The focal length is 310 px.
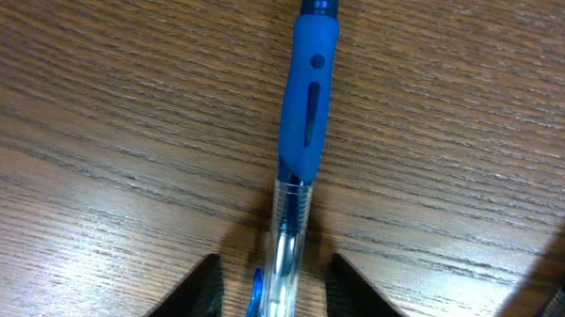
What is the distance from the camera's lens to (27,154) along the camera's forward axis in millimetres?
92

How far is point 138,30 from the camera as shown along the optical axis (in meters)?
0.082

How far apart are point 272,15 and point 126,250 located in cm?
8.5

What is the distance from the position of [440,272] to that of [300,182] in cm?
5.5

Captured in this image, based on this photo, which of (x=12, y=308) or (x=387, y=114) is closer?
(x=387, y=114)

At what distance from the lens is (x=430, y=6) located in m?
0.077

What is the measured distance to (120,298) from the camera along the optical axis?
0.103m

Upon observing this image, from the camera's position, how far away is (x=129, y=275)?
10.0 centimetres

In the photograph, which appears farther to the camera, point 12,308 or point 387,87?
point 12,308

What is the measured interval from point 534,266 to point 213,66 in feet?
0.369

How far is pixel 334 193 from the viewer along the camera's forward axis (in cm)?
9.0

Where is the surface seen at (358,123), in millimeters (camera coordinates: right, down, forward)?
(21, -10, 85)

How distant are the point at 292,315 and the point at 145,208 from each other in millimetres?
57

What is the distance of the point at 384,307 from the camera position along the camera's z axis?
6.1cm

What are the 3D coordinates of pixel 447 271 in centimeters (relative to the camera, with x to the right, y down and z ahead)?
(5.1, 3.5, 9.4)

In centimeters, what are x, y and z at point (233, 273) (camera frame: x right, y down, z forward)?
(-1.6, 3.7, 9.8)

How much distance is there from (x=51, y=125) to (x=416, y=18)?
107 millimetres

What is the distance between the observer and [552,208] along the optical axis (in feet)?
0.289

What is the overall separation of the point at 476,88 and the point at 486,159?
20 millimetres

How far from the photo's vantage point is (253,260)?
0.317ft
